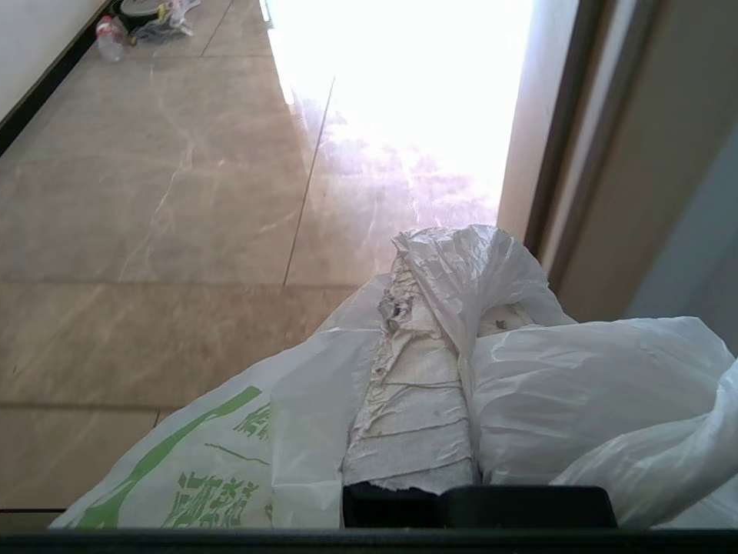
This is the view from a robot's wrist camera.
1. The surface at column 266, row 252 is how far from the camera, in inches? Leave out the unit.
39.0
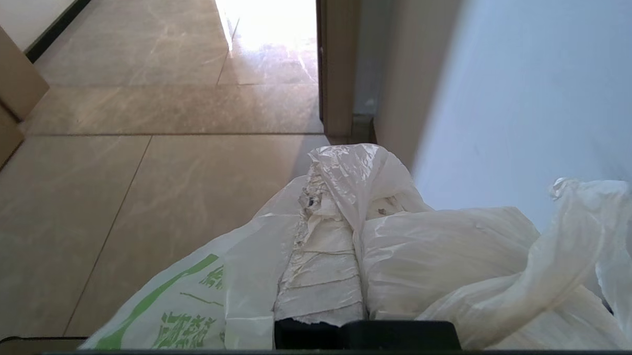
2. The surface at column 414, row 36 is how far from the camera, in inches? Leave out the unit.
21.4
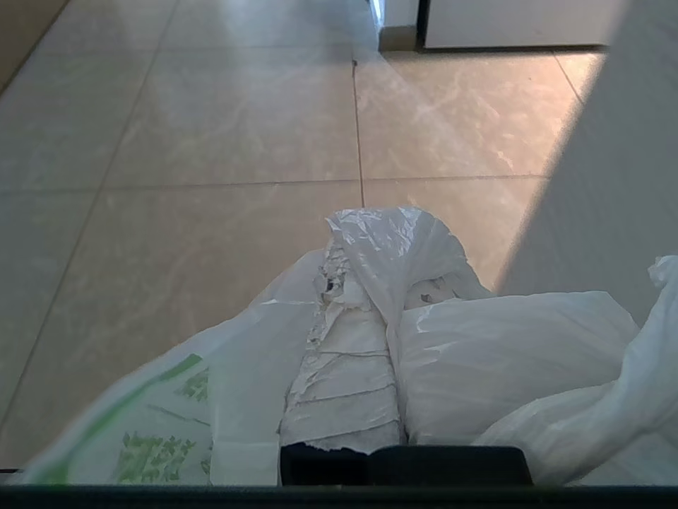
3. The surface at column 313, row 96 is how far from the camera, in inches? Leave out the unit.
49.1
